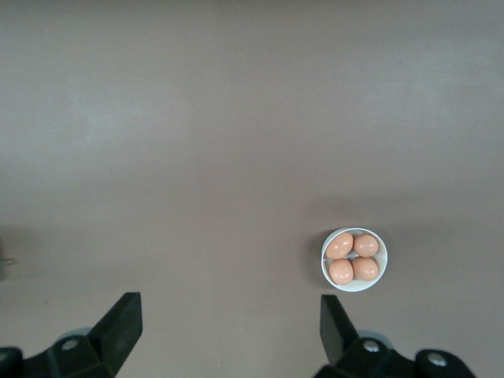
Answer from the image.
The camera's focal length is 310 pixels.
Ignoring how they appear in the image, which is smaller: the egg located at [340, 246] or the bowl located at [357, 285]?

egg

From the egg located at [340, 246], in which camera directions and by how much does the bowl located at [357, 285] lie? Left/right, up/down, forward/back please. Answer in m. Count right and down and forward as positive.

0.035, 0.073, 0.011

